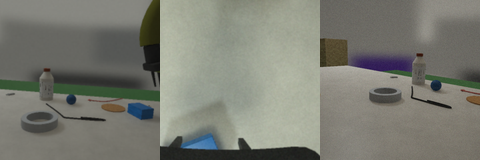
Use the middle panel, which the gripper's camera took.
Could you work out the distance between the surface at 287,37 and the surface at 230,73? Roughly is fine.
0.11 m.
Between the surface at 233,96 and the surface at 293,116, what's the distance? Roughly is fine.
0.09 m.
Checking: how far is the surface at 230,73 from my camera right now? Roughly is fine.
0.27 m.
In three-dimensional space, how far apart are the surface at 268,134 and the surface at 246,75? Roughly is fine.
0.09 m.
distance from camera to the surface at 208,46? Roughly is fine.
0.27 m.
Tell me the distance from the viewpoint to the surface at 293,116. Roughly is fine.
0.27 m.
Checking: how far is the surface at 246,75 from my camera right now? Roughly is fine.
0.27 m.
